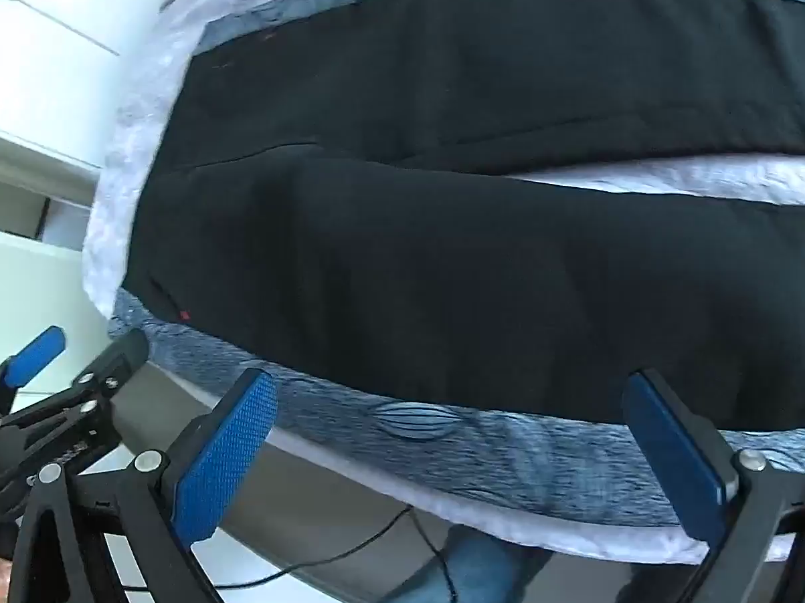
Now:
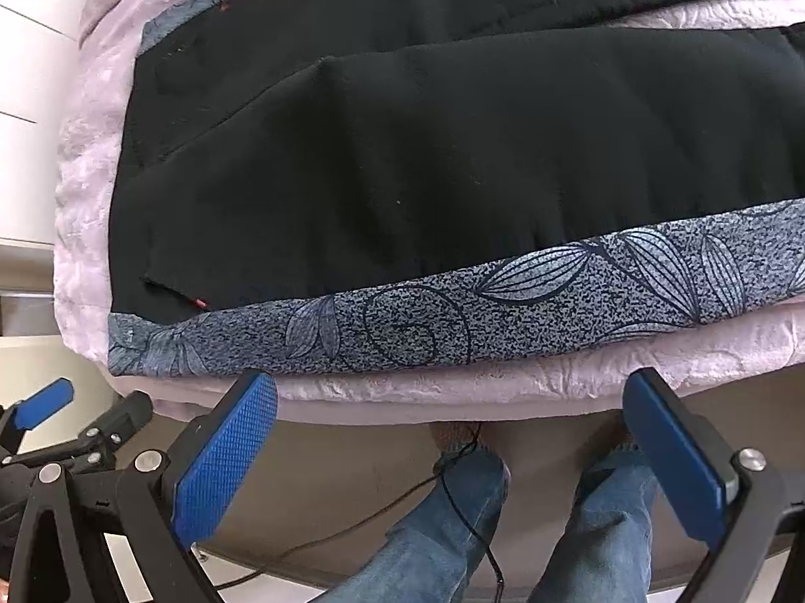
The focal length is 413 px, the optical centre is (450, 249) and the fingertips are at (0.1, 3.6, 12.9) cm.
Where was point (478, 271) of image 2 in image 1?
[367, 399]
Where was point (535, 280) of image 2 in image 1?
[411, 425]
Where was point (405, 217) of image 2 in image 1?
[319, 325]
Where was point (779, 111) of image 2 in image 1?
[745, 335]
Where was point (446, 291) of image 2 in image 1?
[340, 402]
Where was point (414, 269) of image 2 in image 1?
[323, 372]
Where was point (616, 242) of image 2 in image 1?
[492, 421]
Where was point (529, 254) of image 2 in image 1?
[410, 403]
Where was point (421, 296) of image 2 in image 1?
[323, 397]
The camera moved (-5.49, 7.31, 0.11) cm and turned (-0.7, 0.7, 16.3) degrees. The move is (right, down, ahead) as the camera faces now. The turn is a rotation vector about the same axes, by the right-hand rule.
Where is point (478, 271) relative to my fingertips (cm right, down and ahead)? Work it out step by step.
Match in image 1: (367, 399)
Lens distortion: too large to triangulate
Estimated depth ≈ 18.1 cm
Right of the camera = (x - centre x) × depth / focal length = (478 - 450) × 18.1 / 413 = 1.2 cm
Down from the camera = (y - centre y) × depth / focal length = (271 - 249) × 18.1 / 413 = 1.0 cm
From the fingertips = (right, down, depth) - fingertips = (1.2, 1.0, 18.1) - (0.1, 3.6, 12.9) = (1.1, -2.6, 5.2) cm
Is that point where the fingertips would close? no
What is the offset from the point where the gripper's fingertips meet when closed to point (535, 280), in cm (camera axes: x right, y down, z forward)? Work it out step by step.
Match in image 1: (411, 425)
Lens distortion: too large to triangulate
Estimated depth ≈ 17.7 cm
Right of the camera = (x - centre x) × depth / focal length = (535 - 450) × 17.7 / 413 = 3.6 cm
Down from the camera = (y - centre y) × depth / focal length = (280 - 249) × 17.7 / 413 = 1.3 cm
From the fingertips = (right, down, depth) - fingertips = (3.6, 1.3, 17.7) - (0.1, 3.6, 12.9) = (3.5, -2.3, 4.8) cm
Is that point where the fingertips would close? no
